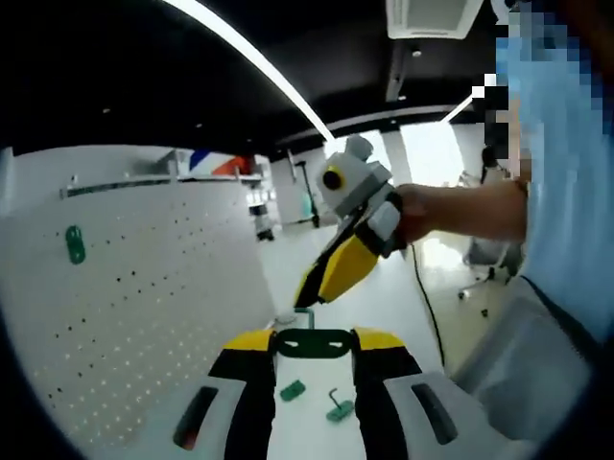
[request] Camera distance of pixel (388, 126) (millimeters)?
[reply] It's 4635 mm away.
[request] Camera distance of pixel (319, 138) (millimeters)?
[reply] It's 5241 mm away.
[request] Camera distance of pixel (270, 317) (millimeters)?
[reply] It's 497 mm away.
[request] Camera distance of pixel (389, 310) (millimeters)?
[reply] It's 430 mm away.
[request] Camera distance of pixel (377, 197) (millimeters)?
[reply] It's 188 mm away.
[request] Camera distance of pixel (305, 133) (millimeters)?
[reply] It's 4598 mm away.
